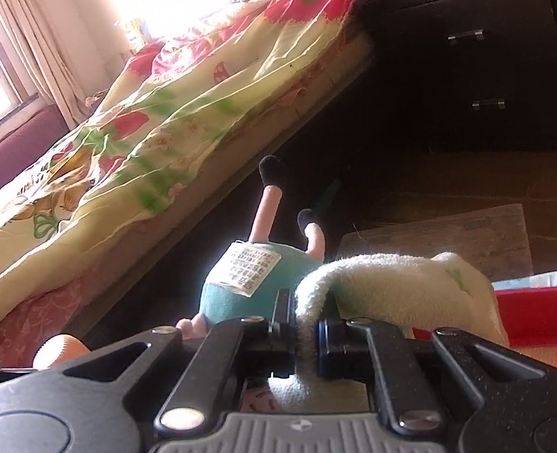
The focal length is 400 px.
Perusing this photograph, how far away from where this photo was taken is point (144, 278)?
2.091 ft

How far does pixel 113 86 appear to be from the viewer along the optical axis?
1.443 m

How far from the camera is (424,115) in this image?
40.97 inches

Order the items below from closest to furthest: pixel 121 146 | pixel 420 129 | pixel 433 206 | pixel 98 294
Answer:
pixel 98 294 → pixel 121 146 → pixel 433 206 → pixel 420 129

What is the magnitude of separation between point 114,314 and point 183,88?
578 millimetres

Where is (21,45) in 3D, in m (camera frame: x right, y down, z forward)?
(-1.851, -1.246, 2.226)

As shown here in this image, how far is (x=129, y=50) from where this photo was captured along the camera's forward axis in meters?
2.480

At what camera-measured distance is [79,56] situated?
259.6 cm

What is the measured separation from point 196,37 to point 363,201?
85.9cm

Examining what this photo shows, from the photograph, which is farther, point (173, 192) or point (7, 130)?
point (7, 130)

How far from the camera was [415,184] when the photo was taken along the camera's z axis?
1063 millimetres

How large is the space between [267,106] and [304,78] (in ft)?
0.431

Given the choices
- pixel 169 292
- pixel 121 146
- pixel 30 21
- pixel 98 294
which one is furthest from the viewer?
pixel 30 21

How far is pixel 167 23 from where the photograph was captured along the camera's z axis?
198.5 centimetres

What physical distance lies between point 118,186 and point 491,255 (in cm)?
53.6

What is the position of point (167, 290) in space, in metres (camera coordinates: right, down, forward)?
(-0.190, 0.110, 0.666)

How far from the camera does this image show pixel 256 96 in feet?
2.499

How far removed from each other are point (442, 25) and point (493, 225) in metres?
0.601

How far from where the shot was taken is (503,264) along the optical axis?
410mm

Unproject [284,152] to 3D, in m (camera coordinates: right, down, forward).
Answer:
(0.012, -0.149, 0.813)

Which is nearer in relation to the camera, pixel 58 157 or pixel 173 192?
pixel 173 192

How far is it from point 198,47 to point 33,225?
0.933 m

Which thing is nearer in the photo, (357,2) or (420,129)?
(357,2)
